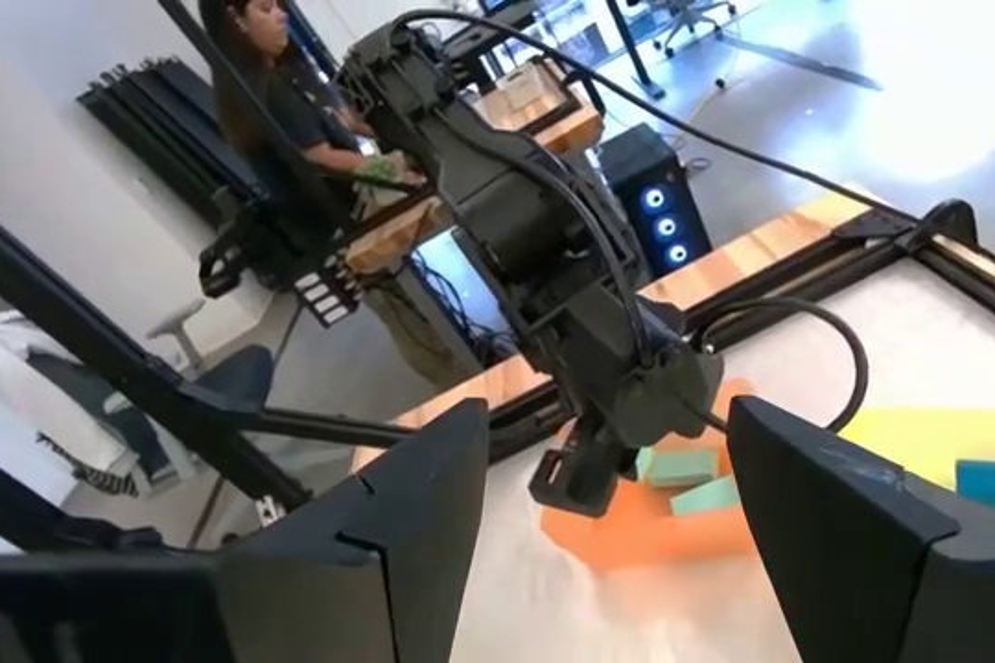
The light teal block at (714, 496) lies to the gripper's right.
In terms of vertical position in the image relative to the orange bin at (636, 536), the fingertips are further up.
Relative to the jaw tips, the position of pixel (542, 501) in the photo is lower.
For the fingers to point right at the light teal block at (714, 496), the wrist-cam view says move down.
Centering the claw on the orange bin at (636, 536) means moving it 0.044 m right and 0.262 m down.
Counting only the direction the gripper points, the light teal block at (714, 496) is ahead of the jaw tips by 0.302 m.
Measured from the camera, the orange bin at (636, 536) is 0.470 m away.
